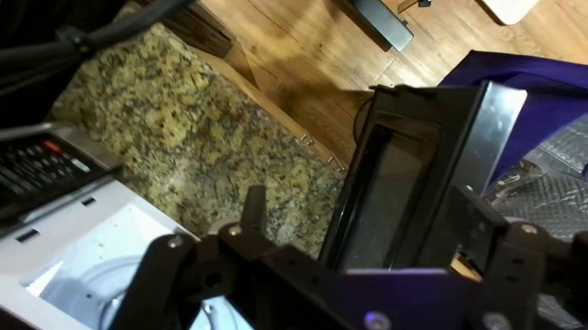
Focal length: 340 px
### Work out whether pixel [83, 178] or pixel [426, 30] is the more distant one.
pixel [426, 30]

### Work out whether pixel [128, 117] or pixel [566, 256] is the more distant one.
pixel [128, 117]

### Work out whether pixel [533, 305] or pixel [331, 40] is the more distant one.
pixel [331, 40]

### Depth of pixel [350, 26] from the viewer?
131.2 centimeters

